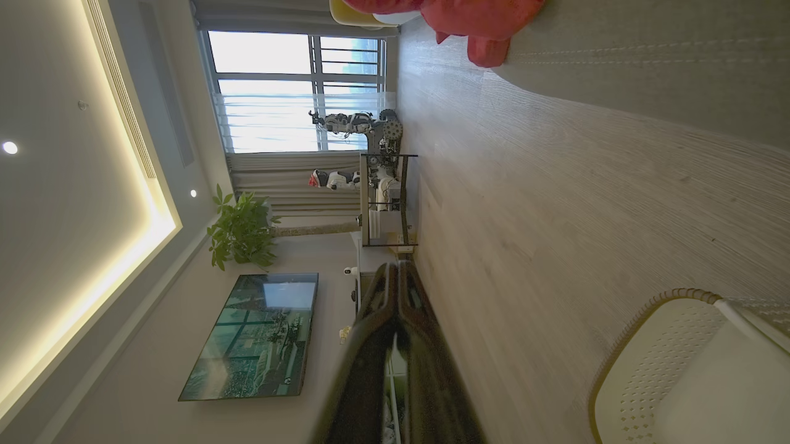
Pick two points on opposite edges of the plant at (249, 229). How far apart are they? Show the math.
Real span ~ 68.0 cm
Opposite edges: (211, 226), (271, 232)
Span in pixels = sqrt((271 - 211)**2 + (232 - 226)**2) = 60 px
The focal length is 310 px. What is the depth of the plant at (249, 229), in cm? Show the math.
Distance = focal length * real span / span in pixels = 310 * 68.0 / 60 = 351.3 cm
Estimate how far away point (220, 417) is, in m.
1.993
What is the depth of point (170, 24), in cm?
307.7
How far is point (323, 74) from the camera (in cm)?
359.5
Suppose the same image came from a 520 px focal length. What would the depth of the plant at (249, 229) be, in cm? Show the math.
Distance = focal length * real span / span in pixels = 520 * 68.0 / 60 = 589.3 cm
